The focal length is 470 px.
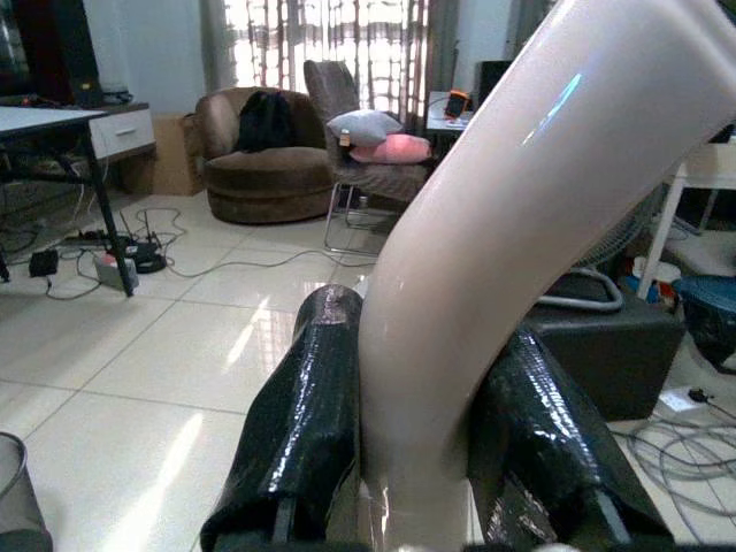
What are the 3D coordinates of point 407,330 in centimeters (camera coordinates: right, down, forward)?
(0.6, 0.8, 6.7)

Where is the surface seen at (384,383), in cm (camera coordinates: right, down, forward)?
(0.2, 1.7, 7.1)

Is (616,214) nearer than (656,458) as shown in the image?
Yes

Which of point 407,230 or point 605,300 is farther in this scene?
point 605,300

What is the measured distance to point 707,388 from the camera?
3.950 feet

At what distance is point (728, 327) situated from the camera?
3.689 ft

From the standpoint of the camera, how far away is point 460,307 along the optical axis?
0.063m

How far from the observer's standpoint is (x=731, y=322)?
1118 mm

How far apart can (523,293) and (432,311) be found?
13 millimetres

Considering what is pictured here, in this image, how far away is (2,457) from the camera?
0.779 meters

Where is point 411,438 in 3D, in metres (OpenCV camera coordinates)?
(0.006, 0.025, 0.071)

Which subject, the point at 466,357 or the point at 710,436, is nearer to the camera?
the point at 466,357

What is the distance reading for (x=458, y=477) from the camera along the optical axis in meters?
0.079

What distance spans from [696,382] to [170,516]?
1.300 meters

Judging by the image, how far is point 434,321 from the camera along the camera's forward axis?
0.211 ft

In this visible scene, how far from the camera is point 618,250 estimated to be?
1091 mm

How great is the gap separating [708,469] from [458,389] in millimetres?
1269

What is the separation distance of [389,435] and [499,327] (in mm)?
25

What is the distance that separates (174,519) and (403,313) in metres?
1.028

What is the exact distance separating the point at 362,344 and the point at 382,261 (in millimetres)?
14

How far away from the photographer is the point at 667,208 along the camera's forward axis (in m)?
1.225
